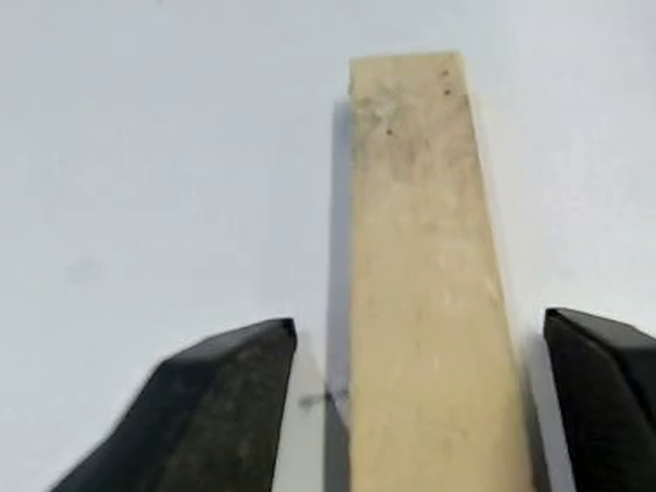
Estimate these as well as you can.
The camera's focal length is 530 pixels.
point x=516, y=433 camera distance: 0.07 metres
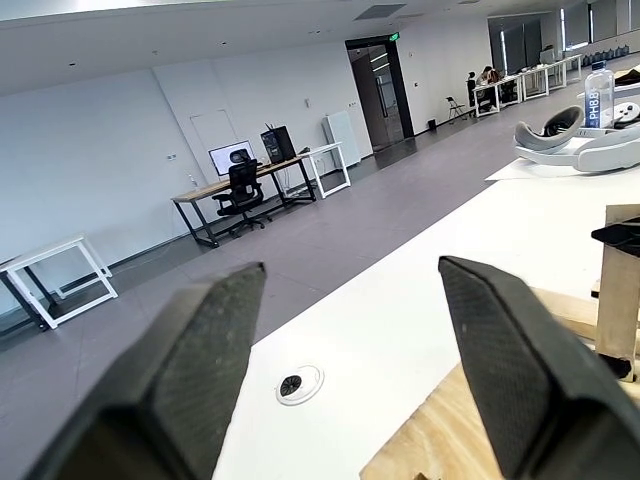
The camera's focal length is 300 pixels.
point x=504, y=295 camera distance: 0.07 metres
